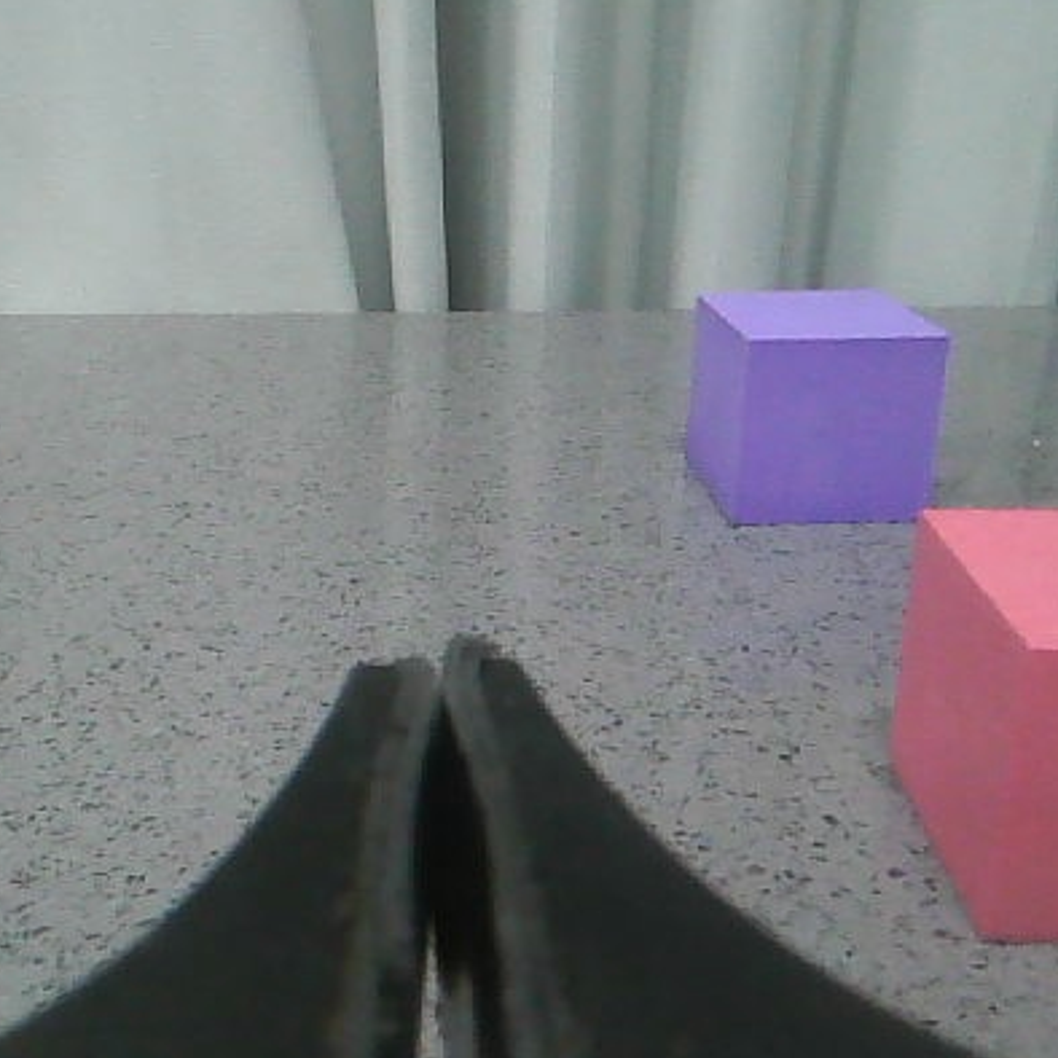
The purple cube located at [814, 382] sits 39.1 cm from the camera.
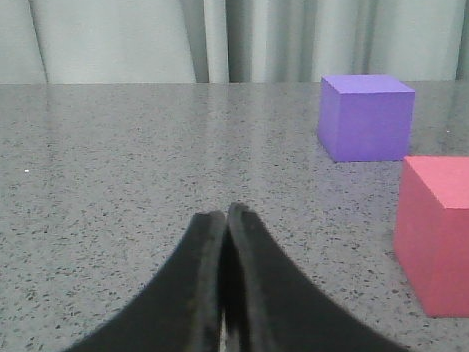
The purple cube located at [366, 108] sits 39.1 cm from the camera.
